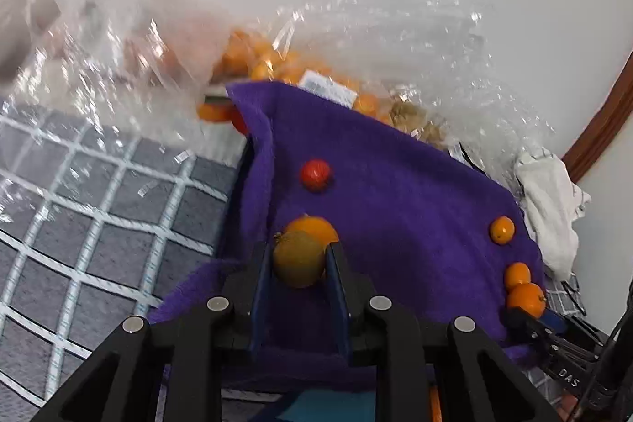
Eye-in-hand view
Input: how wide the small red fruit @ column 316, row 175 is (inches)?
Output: Around 0.9 in across.
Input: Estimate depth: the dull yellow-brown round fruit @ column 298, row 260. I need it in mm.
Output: The dull yellow-brown round fruit @ column 298, row 260 sits about 111 mm away.
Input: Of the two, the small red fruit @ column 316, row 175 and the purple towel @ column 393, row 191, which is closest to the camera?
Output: The small red fruit is nearer the lens.
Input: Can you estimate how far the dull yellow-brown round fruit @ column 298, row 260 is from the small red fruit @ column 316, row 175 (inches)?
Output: Close to 3.6 in.
